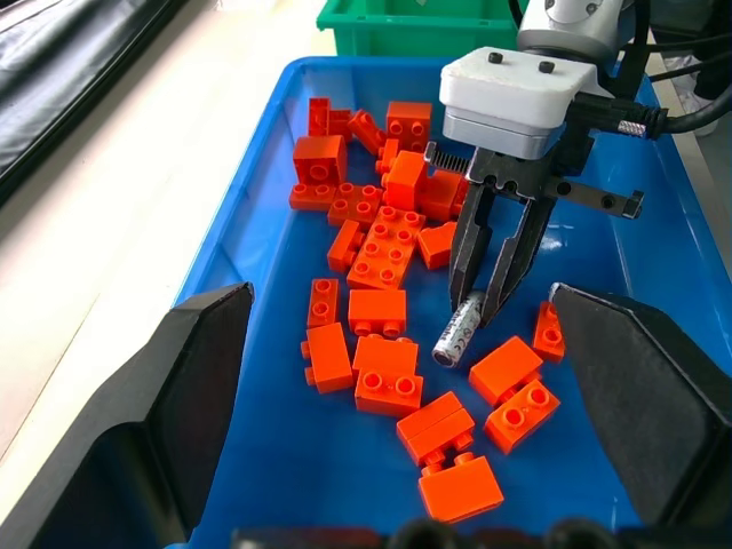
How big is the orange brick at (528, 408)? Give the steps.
Physical span: about 3.2 cm
Opposite edges: (492, 440), (548, 391)
Span in pixels = sqrt((548 - 492)^2 + (440 - 391)^2) = 74 px
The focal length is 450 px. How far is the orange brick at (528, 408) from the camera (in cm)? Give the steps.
Depth = focal length * physical span / span in pixels = 450 * 3.2 / 74 = 19.5 cm
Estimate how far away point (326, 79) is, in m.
0.301
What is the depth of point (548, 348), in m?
0.212
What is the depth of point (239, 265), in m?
0.224
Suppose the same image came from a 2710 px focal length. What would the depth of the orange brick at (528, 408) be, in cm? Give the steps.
Depth = focal length * physical span / span in pixels = 2710 * 3.2 / 74 = 117.2 cm
